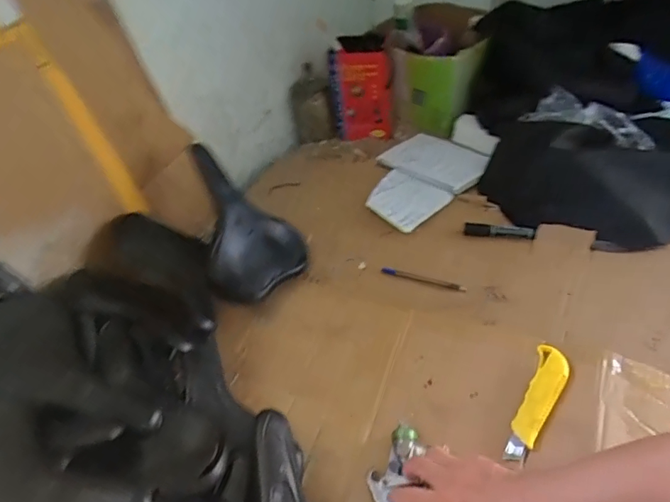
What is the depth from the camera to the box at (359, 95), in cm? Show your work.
Edges: (358, 52), (358, 139)
Real size across the line of sight ≈ 18.3 cm
Size in the image = 139 - 52 = 87 px
Focal length ≈ 490 px
Depth = focal length × real size / size in the image = 490 × 18.3 / 87 = 103.1 cm
